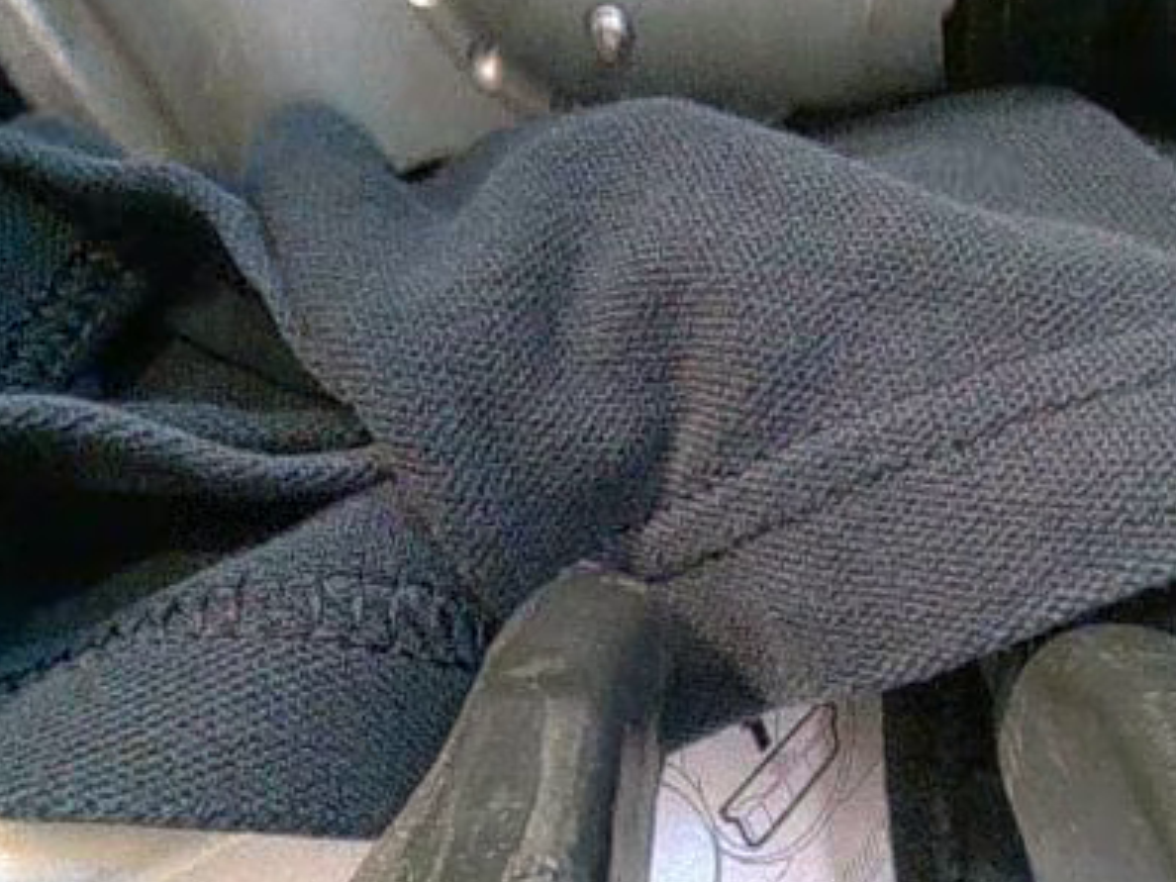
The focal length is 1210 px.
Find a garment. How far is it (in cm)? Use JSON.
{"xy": [928, 387], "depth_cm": 9.4}
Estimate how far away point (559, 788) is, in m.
0.066
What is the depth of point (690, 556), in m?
0.101
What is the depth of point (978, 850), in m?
0.108
